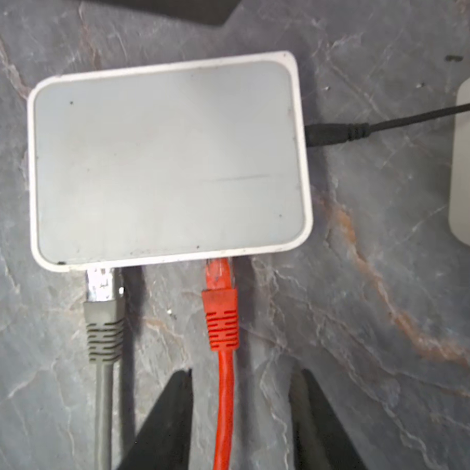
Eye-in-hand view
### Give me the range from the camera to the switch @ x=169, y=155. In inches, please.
Close to 5.2in.

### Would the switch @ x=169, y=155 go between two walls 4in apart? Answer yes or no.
yes

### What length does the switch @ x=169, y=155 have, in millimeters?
I make the switch @ x=169, y=155 about 106mm.

